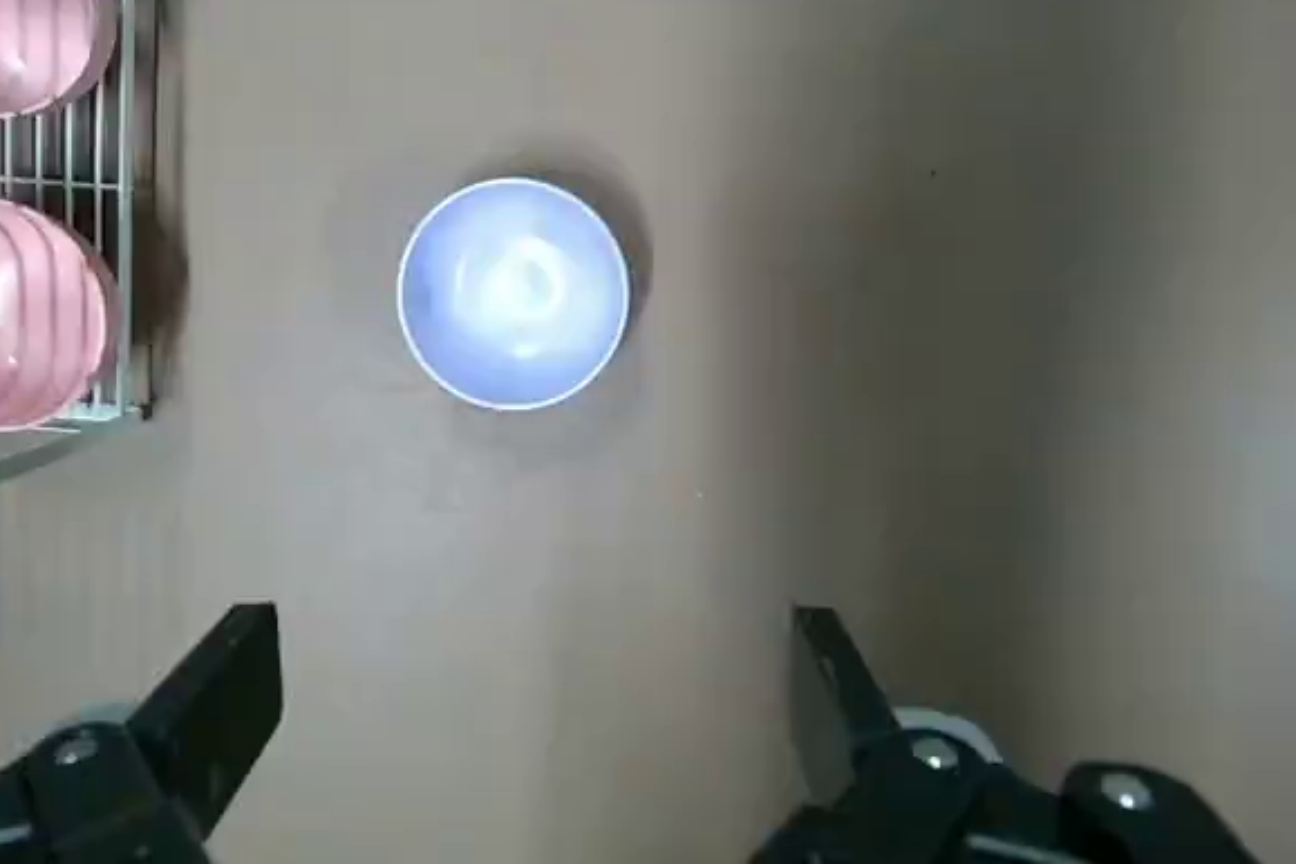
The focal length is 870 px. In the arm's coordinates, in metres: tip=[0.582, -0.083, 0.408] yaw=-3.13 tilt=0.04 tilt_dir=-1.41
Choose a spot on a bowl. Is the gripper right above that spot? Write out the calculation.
Bowl: at (515, 292)
Going straight down, the gripper lands at: (586, 373)
Offset right in the image ≈ -0.045 m
Offset up in the image ≈ 0.048 m
Image right, in the arm's axes = (cos(yaw), sin(yaw)) = (cos(-3.13), sin(-3.13)) = (-1.000, -0.012)
Image up, in the arm's axes = (-sin(yaw), cos(yaw)) = (0.012, -1.000)
Move = offset right * image right + offset up * image up = -0.045 * (-1.000, -0.012) + 0.048 * (0.012, -1.000) = (0.046, -0.047) m
Target = tip + move = (0.582, -0.083) + (0.046, -0.047) = (0.628, -0.130) m
Distance to move = sqrt(0.046^2 + (-0.047)^2) = 0.066 m
Lined up (within 0.02 m)? 0.066 >= 0.02, so no
